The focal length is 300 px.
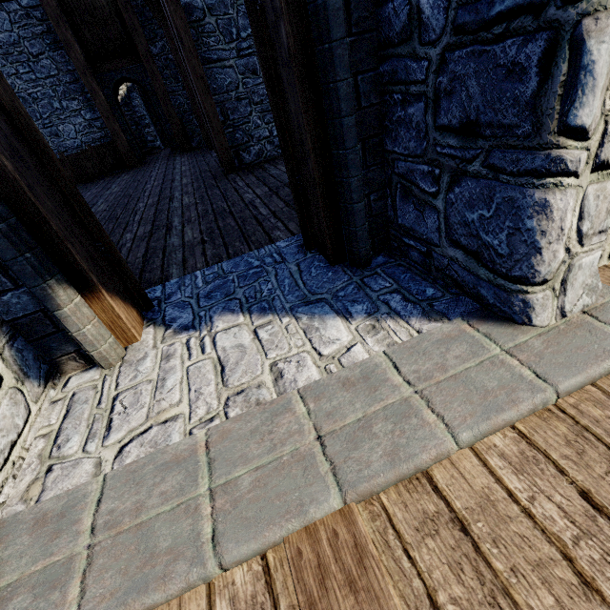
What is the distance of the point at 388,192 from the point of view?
93.0 inches

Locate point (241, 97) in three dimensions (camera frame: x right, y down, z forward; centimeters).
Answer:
(-133, -435, 640)

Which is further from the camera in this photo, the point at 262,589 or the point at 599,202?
the point at 599,202

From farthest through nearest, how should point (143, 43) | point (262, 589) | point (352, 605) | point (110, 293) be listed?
point (143, 43)
point (110, 293)
point (262, 589)
point (352, 605)

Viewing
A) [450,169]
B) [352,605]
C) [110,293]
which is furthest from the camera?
[110,293]

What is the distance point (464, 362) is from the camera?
5.21 ft

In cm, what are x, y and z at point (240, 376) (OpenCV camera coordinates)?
(-39, 44, 187)

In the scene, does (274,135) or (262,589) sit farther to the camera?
(274,135)

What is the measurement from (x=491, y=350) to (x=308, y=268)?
5.18 ft

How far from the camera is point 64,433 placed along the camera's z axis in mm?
1830

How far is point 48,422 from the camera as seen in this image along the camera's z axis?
6.33 ft

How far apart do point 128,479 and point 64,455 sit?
0.52m

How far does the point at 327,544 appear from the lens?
1.15 meters

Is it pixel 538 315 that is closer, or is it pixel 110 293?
pixel 538 315

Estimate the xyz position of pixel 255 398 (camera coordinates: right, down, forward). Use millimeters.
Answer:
(-276, 527, 1713)

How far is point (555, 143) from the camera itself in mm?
1194

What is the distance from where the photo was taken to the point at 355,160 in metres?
2.04

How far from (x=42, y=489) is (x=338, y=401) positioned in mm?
1582

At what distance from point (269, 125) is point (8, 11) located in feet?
32.0

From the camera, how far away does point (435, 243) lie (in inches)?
81.0

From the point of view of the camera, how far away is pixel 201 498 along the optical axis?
1.34 metres

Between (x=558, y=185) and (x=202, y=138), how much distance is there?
13.8 meters

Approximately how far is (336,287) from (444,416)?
1262 mm
